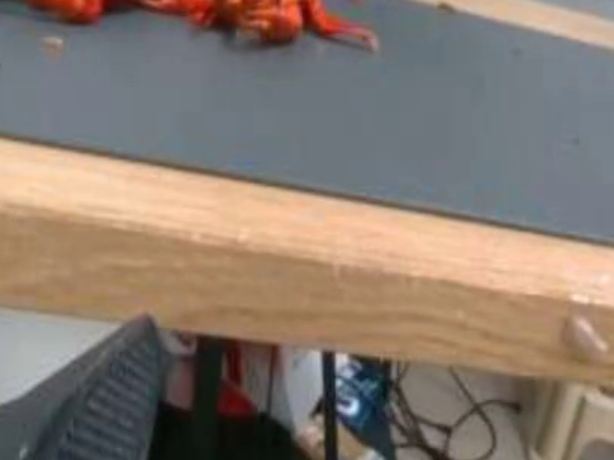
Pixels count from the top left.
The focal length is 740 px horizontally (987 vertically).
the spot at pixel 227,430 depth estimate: 1306 millimetres
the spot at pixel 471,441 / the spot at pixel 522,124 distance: 1281 millimetres
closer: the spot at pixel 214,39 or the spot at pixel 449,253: The spot at pixel 449,253
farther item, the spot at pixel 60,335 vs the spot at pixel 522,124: The spot at pixel 60,335
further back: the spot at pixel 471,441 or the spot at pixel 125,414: The spot at pixel 471,441
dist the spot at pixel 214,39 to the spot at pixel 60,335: 661 millimetres
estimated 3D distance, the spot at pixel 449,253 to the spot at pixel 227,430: 1142 millimetres
